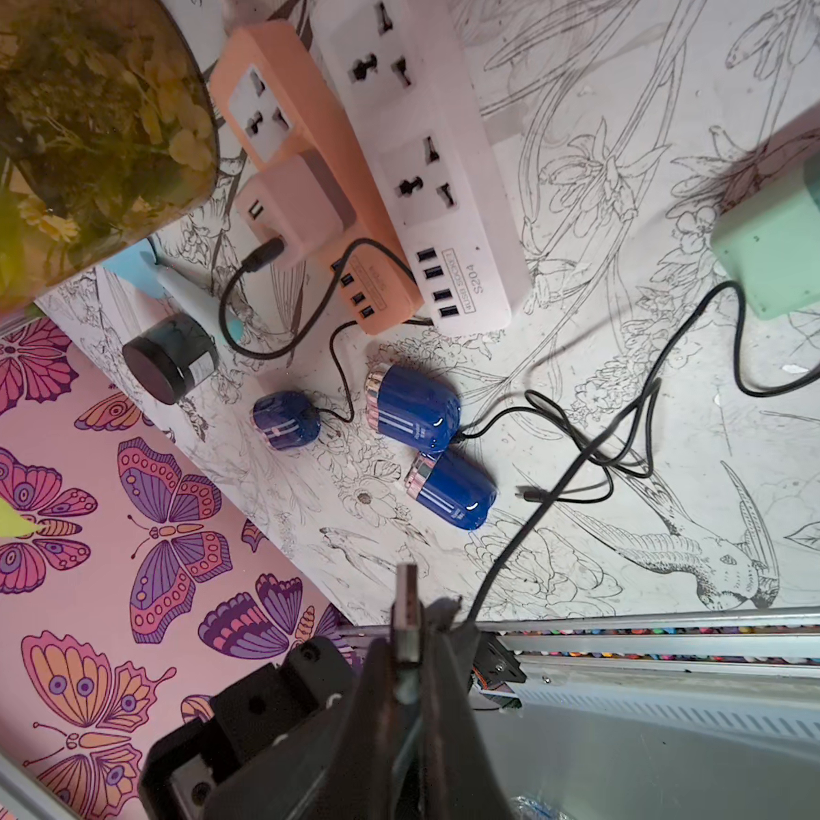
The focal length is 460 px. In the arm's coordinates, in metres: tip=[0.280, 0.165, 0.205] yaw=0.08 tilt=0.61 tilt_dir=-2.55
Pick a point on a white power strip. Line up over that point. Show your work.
White power strip: at (422, 177)
Spot straight below the gripper: (424, 636)
Gap right in the picture ≈ -0.095 m
Gap up in the picture ≈ 0.027 m
Picture right, in the arm's axes = (cos(yaw), sin(yaw)) = (cos(0.08), sin(0.08)) = (0.997, 0.080)
Picture up, in the arm's axes = (-sin(yaw), cos(yaw)) = (-0.080, 0.997)
Move = gap right × picture right + gap up × picture up = -0.095 × (0.997, 0.080) + 0.027 × (-0.080, 0.997) = (-0.097, 0.019) m
New position = tip + move = (0.280, 0.165) + (-0.097, 0.019) = (0.183, 0.184) m
Distance to move = √((-0.097)² + 0.019²) = 0.099 m
Already lined up (within 0.02 m)? 0.099 ≥ 0.02, so no
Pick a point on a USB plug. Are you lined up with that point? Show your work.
USB plug: at (404, 603)
Spot straight below the gripper: (424, 636)
Gap right in the picture ≈ -0.008 m
Gap up in the picture ≈ -0.004 m
Picture right, in the arm's axes = (cos(yaw), sin(yaw)) = (cos(0.08), sin(0.08)) = (0.997, 0.080)
Picture up, in the arm's axes = (-sin(yaw), cos(yaw)) = (-0.080, 0.997)
Move = gap right × picture right + gap up × picture up = -0.008 × (0.997, 0.080) + (-0.004) × (-0.080, 0.997) = (-0.008, -0.005) m
New position = tip + move = (0.280, 0.165) + (-0.008, -0.005) = (0.272, 0.160) m
Distance to move = √((-0.008)² + (-0.005)²) = 0.009 m
Lined up (within 0.02 m)? 0.009 < 0.02, so yes
